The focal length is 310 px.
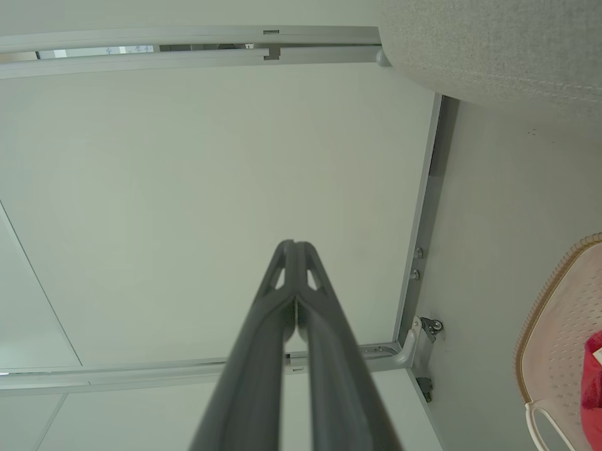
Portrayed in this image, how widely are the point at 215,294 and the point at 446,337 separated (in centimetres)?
73.2

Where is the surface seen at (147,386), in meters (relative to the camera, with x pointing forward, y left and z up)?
(1.029, 0.533, -0.558)

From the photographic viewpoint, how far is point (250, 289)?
991mm

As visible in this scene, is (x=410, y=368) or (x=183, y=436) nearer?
(x=183, y=436)

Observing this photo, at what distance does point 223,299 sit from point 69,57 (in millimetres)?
774

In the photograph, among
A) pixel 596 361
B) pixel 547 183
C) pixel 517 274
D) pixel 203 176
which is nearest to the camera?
pixel 596 361

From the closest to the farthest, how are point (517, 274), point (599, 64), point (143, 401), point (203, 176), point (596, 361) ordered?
point (599, 64) < point (596, 361) < point (517, 274) < point (203, 176) < point (143, 401)

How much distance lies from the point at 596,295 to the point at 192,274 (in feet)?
2.991

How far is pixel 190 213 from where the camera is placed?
0.860m

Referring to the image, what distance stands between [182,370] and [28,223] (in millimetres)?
686

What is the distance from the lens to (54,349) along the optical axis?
103.0 cm

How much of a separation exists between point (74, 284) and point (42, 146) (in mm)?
435

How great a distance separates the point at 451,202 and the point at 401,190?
0.140 metres

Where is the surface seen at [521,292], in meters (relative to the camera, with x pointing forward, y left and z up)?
(0.655, -0.458, -0.141)

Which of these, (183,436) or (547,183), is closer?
(547,183)

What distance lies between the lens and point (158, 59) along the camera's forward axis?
0.686 m

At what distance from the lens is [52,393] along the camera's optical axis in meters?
0.986

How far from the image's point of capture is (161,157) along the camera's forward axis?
0.783m

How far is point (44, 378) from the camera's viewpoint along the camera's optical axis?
103.3 cm

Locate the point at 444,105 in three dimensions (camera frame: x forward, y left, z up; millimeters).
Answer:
(881, -405, 339)

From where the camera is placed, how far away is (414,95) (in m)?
0.786

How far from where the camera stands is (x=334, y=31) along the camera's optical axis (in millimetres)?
701

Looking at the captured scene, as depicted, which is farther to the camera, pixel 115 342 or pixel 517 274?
pixel 115 342
